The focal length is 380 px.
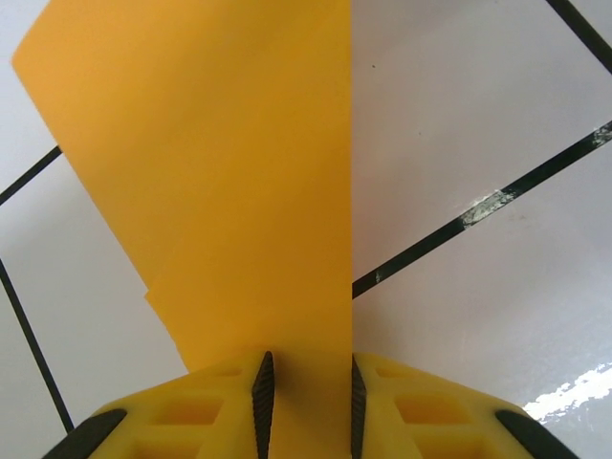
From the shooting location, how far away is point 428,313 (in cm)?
10.4

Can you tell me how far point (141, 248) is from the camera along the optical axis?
0.13 metres

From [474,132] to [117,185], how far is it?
117 mm

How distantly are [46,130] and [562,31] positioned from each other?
0.566ft

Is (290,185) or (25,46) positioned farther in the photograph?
(25,46)

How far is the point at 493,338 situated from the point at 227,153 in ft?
0.31

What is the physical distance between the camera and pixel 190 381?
7.4 cm

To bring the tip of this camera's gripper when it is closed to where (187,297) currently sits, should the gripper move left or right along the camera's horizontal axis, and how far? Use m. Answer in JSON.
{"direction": "left", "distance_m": 0.039}

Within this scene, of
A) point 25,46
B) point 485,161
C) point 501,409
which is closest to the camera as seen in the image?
point 501,409

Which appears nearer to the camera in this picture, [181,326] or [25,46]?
[181,326]

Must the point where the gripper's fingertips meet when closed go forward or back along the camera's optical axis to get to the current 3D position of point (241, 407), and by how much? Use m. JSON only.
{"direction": "back", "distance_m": 0.029}

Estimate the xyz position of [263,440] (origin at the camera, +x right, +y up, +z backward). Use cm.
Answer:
(-0.9, -4.5, -8.2)

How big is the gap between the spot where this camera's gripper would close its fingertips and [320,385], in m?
0.01

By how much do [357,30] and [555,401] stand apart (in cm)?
11.5

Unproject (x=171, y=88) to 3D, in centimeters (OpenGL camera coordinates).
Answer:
(-4.5, 4.8, -12.7)

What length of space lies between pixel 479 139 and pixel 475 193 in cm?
1.5

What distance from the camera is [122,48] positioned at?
13.3 cm

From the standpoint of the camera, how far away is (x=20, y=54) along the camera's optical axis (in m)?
0.15

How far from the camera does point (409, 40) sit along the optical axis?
0.357 feet

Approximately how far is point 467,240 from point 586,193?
0.03 m

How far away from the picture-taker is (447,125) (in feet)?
0.34

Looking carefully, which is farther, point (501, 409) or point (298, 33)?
point (298, 33)

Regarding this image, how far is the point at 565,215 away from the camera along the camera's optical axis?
0.316ft

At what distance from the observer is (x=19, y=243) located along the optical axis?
5.64 inches

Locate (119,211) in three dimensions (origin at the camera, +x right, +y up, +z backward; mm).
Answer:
(-65, 7, -132)

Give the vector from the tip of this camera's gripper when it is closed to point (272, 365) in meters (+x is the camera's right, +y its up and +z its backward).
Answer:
(-0.009, 0.001, 0.000)

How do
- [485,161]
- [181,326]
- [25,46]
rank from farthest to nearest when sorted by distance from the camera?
[25,46] > [181,326] > [485,161]
